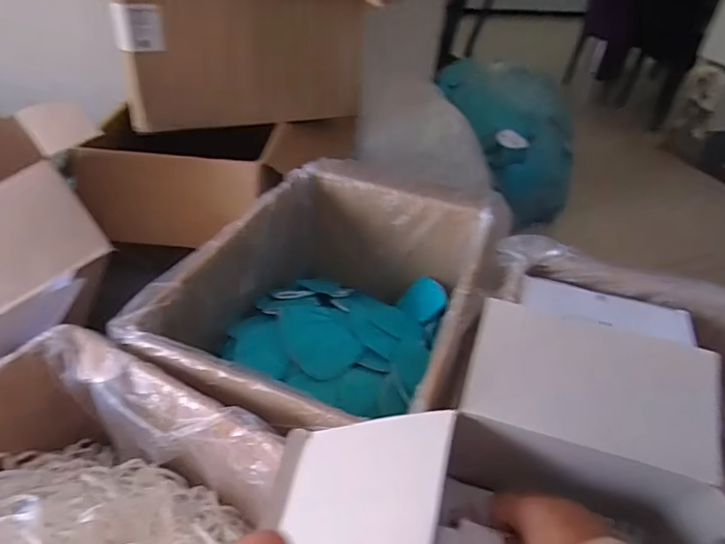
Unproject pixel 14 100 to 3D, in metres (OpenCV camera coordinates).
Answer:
(-1.039, -0.512, 1.562)

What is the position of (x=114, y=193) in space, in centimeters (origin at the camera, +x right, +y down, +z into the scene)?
(-58.7, -18.6, 123.8)

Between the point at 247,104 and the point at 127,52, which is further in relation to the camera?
the point at 247,104

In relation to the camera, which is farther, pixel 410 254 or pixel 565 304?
pixel 410 254

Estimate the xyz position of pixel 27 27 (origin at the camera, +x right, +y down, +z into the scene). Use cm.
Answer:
(-95.4, -69.7, 148.7)

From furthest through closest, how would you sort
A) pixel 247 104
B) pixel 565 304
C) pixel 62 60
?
1. pixel 62 60
2. pixel 247 104
3. pixel 565 304

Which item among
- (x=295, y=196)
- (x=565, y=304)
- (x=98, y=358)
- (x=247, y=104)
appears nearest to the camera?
(x=98, y=358)

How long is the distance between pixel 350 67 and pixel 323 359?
0.784 meters

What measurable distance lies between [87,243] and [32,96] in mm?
913

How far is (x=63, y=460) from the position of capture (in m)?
0.717

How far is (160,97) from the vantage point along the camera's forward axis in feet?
3.982

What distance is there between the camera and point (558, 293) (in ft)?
3.034

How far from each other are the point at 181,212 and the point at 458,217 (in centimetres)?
72.9

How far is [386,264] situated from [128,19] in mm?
746

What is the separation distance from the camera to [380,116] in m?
1.489

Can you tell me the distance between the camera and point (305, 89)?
4.314ft

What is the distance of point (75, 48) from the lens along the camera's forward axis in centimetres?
154.7

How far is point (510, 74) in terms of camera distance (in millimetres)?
2016

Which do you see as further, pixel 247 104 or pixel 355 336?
pixel 247 104

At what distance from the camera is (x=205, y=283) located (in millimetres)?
847

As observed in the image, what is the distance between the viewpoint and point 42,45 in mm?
1518

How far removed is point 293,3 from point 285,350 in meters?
0.765

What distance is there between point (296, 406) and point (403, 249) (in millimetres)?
575
